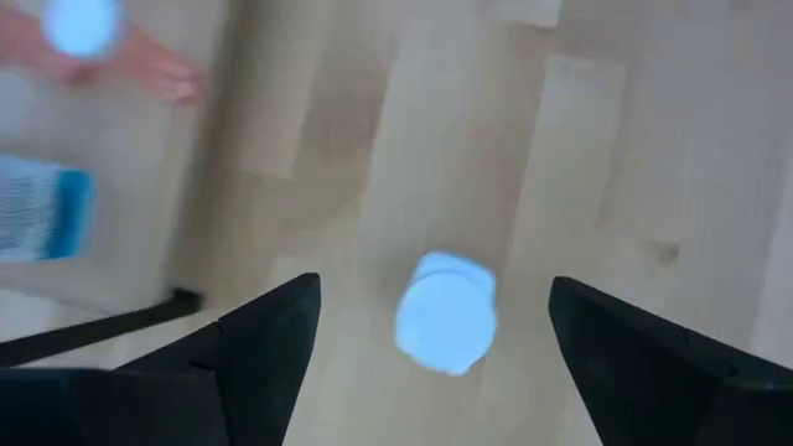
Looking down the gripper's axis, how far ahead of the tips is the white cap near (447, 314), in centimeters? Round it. 4 centimeters
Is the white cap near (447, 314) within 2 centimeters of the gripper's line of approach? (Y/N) N
